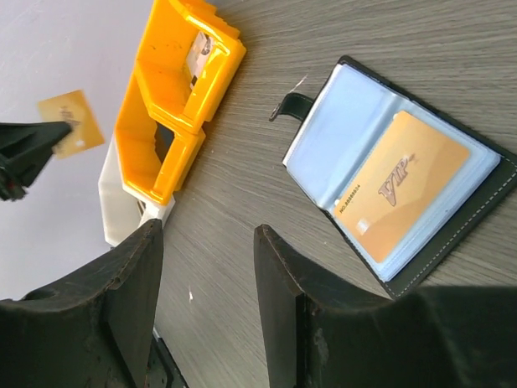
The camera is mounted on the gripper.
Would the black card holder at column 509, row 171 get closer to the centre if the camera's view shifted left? no
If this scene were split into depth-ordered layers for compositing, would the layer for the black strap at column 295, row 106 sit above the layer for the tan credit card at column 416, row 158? no
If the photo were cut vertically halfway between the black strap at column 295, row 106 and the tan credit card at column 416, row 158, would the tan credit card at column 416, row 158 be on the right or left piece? right
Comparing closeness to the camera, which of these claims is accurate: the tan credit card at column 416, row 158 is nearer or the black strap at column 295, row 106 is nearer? the tan credit card is nearer
